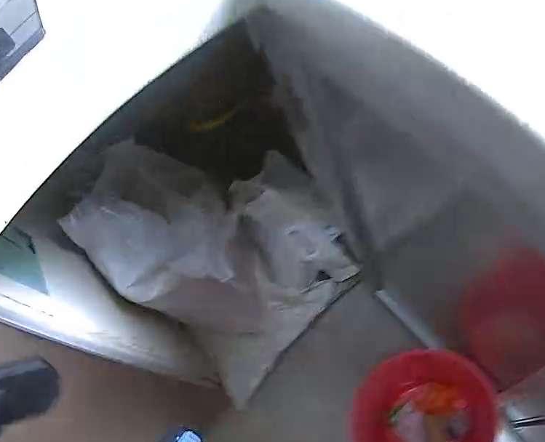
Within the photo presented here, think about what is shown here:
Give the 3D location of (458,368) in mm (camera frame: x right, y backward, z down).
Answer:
(274, -593, 218)

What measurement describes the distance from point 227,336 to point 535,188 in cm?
71.3

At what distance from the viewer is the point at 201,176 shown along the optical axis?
60.4cm

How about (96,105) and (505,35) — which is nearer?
(505,35)

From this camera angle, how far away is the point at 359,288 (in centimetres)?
88.8

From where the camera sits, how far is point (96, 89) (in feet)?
0.85

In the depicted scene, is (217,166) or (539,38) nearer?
(539,38)

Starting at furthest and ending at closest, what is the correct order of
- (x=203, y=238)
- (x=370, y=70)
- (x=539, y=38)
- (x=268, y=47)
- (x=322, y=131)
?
(x=203, y=238), (x=322, y=131), (x=268, y=47), (x=370, y=70), (x=539, y=38)

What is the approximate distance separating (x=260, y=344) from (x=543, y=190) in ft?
2.30

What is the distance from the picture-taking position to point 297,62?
0.31 metres

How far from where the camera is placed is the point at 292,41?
0.923 feet

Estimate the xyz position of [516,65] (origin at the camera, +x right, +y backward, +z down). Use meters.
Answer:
(0.095, -0.156, -0.069)

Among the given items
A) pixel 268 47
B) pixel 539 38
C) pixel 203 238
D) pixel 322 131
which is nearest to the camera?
pixel 539 38

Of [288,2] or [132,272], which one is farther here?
[132,272]

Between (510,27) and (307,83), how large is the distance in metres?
0.19

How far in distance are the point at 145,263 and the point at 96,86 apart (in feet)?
1.05

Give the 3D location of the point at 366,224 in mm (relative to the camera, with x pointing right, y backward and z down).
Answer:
(124, -580, 5)

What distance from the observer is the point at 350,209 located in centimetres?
57.5

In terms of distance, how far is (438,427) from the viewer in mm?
641

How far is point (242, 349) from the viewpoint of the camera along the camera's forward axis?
0.80 m

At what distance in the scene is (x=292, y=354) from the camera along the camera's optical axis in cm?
89.0

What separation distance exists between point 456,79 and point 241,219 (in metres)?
0.51

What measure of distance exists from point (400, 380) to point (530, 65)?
602 millimetres
